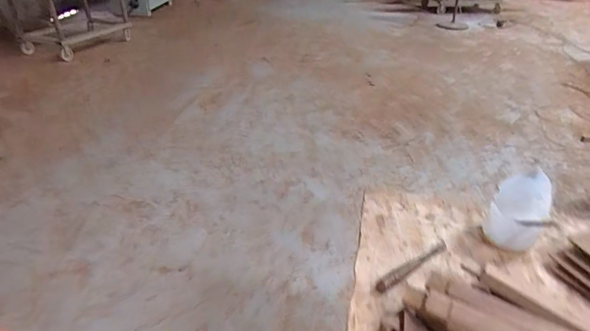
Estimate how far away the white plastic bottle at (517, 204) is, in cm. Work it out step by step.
Edge pixels: (540, 167), (501, 249)
Real size across the view: about 16.9 cm
Apparent size = sqrt((540 - 501)^2 + (249 - 167)^2) = 91 px
Focal length: about 390 px
Distance from the camera = focal length * real size / apparent size = 390 * 16.9 / 91 = 72.4 cm
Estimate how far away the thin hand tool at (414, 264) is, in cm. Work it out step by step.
Edge pixels: (375, 290), (444, 243)
Real size across the view: about 14.7 cm
Apparent size = sqrt((444 - 375)^2 + (290 - 243)^2) = 83 px
Distance from the camera = focal length * real size / apparent size = 390 * 14.7 / 83 = 69.1 cm
